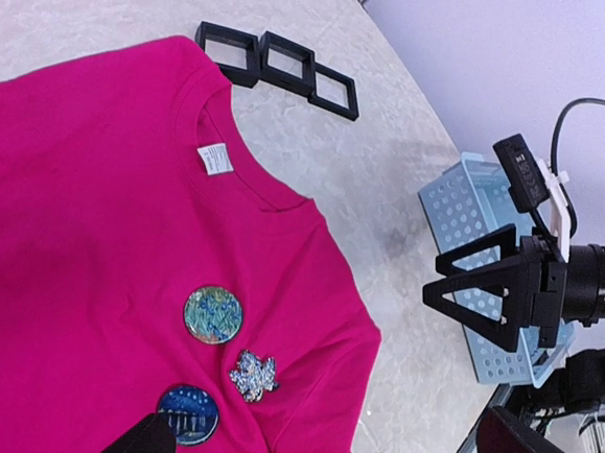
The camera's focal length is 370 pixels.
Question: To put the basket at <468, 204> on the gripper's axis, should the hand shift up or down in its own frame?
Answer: down

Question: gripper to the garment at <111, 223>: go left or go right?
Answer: left

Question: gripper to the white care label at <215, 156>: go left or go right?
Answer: left

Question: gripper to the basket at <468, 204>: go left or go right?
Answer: right

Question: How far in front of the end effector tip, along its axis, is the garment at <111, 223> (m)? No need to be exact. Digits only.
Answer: 0.16

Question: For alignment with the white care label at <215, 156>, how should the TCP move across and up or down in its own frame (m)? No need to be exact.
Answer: left 0.08, up 0.04

